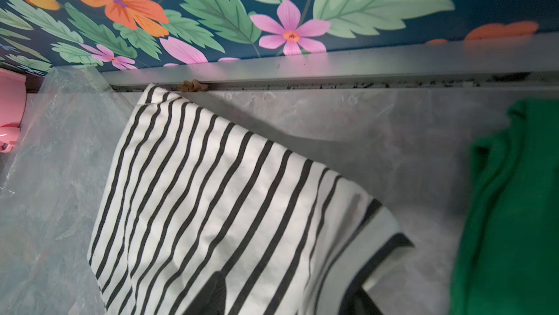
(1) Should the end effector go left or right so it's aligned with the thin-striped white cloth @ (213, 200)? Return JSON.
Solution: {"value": "left"}
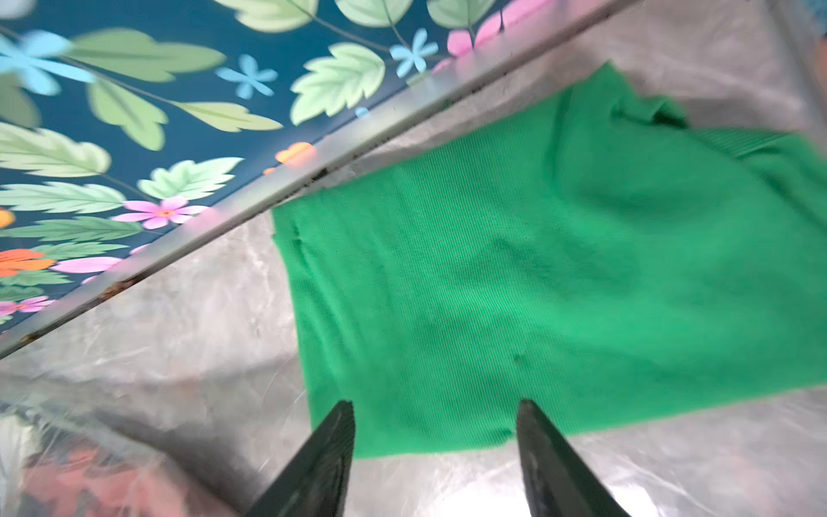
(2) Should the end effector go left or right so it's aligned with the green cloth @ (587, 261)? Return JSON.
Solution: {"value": "right"}
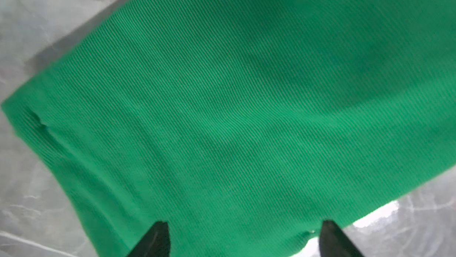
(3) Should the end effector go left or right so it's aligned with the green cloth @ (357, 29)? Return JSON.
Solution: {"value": "right"}
